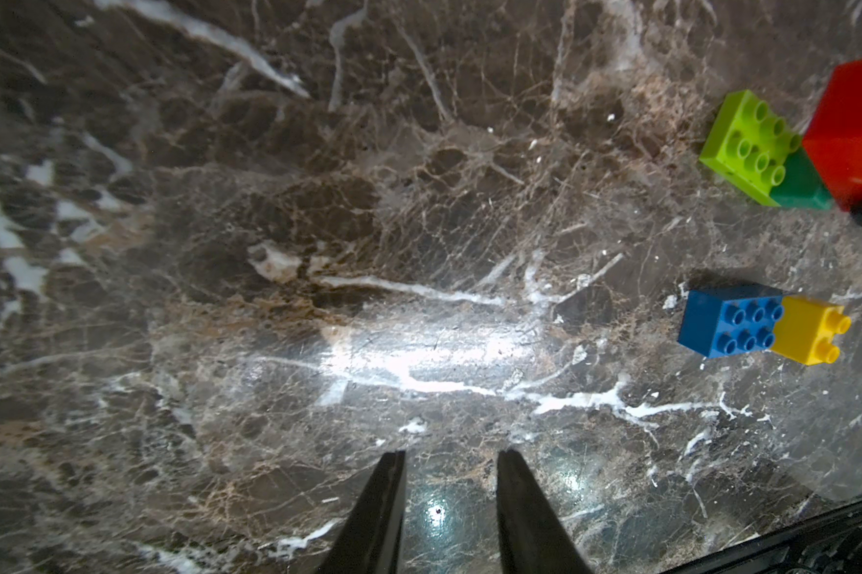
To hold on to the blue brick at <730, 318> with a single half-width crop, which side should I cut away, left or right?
left

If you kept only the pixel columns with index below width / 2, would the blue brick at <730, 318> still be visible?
no

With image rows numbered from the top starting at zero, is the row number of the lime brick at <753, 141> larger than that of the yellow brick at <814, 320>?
no

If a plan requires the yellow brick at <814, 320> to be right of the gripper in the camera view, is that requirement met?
yes

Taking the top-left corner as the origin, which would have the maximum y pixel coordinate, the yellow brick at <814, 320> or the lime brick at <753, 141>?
the yellow brick

